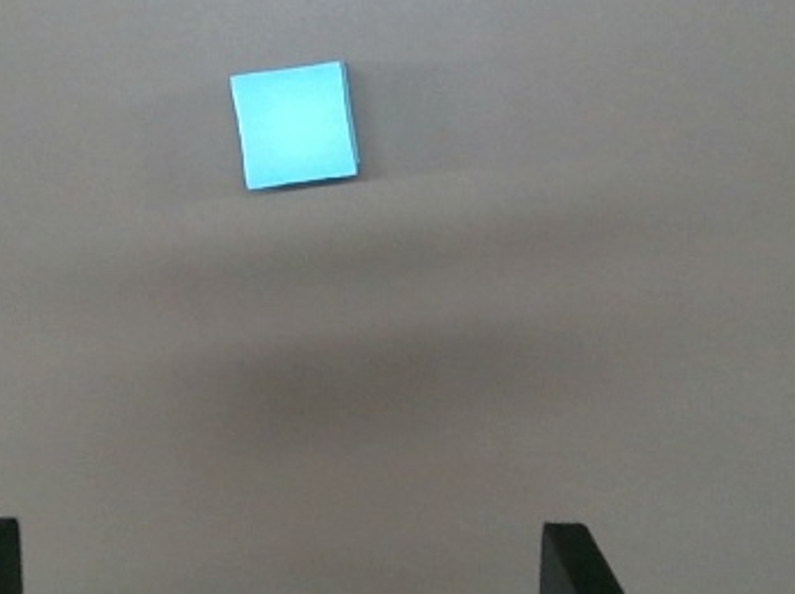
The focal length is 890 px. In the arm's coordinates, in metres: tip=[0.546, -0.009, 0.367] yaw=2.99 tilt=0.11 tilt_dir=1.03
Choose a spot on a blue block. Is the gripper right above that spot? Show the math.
Blue block: at (294, 114)
Spot straight below the gripper: (348, 189)
Offset right in the picture: about -0.025 m
Offset up in the picture: about 0.051 m
Picture right, in the arm's axes = (cos(yaw), sin(yaw)) = (cos(2.99), sin(2.99)) = (-0.989, 0.151)
Picture up, in the arm's axes = (-sin(yaw), cos(yaw)) = (-0.151, -0.989)
Move = offset right * picture right + offset up * picture up = -0.025 * (-0.989, 0.151) + 0.051 * (-0.151, -0.989) = (0.017, -0.054) m
Goal = tip + move = (0.546, -0.009) + (0.017, -0.054) = (0.563, -0.063) m
Length of the move = sqrt(0.017^2 + (-0.054)^2) = 0.057 m
Lined up (within 0.02 m)? 0.057 >= 0.02, so no
